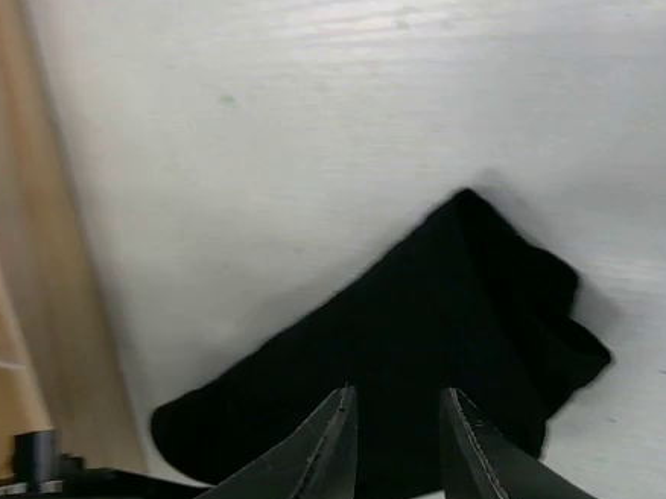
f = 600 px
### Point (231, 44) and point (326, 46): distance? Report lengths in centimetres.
4.4

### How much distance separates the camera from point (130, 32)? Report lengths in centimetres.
27.6

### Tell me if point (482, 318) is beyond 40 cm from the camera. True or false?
false

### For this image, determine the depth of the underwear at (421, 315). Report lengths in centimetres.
23.5

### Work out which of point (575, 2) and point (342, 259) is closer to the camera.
point (575, 2)

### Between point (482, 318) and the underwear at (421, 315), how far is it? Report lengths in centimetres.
2.6

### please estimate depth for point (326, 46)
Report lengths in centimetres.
22.8

